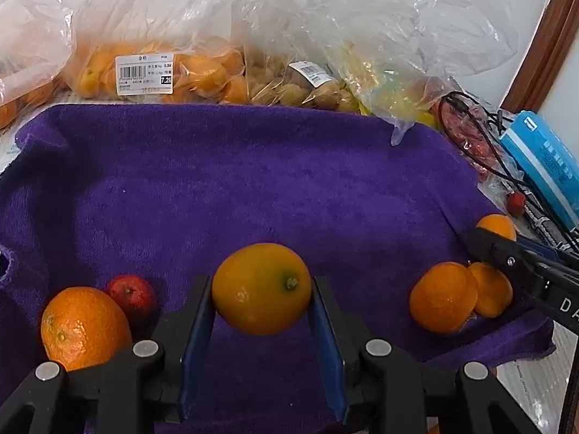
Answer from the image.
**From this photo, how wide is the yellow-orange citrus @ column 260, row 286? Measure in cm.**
About 3.3 cm.

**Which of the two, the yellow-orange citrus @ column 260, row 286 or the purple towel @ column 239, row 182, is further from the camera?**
I'd go with the purple towel.

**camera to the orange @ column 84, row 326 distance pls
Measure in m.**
It's roughly 0.108 m from the lens.

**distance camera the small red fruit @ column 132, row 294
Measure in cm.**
It's about 14.0 cm away.

